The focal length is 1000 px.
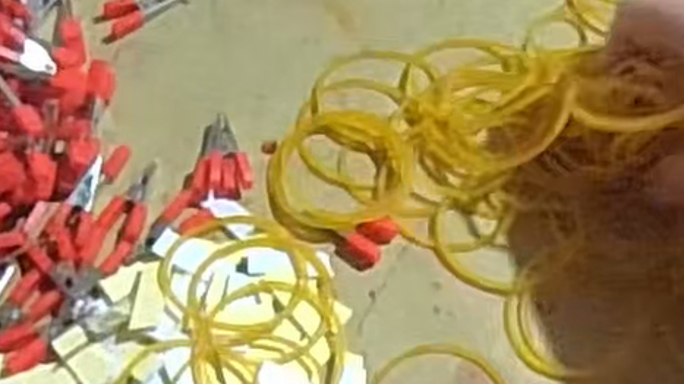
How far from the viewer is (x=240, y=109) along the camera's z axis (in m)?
0.389

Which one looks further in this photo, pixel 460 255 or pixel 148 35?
pixel 148 35

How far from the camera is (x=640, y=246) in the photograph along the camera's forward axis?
14.20 inches

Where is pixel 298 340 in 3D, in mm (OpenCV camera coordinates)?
(-15, 49, 341)

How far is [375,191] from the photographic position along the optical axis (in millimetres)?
374

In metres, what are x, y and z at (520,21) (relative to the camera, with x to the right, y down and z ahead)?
(0.075, -0.071, 0.415)

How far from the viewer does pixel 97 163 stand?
0.368 metres

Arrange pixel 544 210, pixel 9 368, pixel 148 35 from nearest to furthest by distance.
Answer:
pixel 9 368
pixel 544 210
pixel 148 35

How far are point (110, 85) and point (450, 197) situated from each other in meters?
0.137

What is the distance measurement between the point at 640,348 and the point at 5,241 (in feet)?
0.727

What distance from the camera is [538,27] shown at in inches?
16.29

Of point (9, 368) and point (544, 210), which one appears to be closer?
point (9, 368)

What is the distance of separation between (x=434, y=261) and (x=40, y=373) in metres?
0.139

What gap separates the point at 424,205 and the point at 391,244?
0.065 ft

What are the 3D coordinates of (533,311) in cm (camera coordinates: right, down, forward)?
(6.7, 4.1, 35.4)

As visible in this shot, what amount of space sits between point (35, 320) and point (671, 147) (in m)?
0.223

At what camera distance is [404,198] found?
37.3 cm

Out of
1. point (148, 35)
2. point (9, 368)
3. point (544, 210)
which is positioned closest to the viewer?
point (9, 368)

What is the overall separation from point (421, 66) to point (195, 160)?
0.098 m

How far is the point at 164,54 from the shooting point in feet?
1.319

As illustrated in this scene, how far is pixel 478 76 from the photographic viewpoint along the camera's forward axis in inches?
15.62

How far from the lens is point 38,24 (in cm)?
39.7
